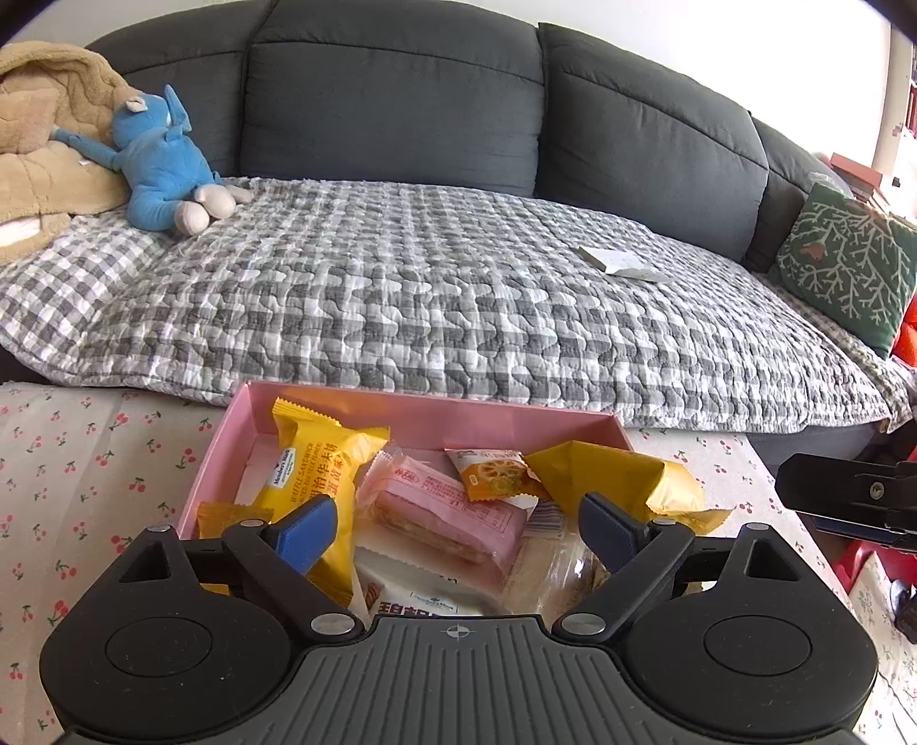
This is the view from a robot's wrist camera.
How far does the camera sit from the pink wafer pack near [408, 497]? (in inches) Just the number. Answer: 8.6
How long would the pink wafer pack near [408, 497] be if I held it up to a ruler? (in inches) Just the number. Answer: 3.7
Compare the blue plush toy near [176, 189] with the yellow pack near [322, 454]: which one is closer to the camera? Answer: yellow pack
